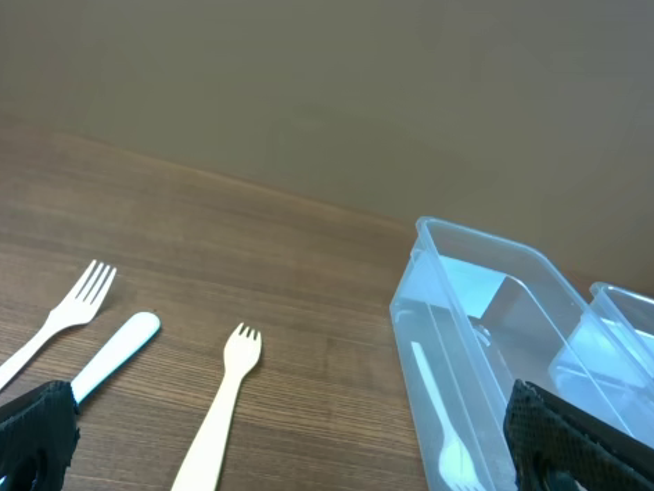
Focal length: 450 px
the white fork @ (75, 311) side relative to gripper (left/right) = Left.
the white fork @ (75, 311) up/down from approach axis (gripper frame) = Down: 11.7 cm.
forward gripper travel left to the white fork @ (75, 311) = 20.3 cm.
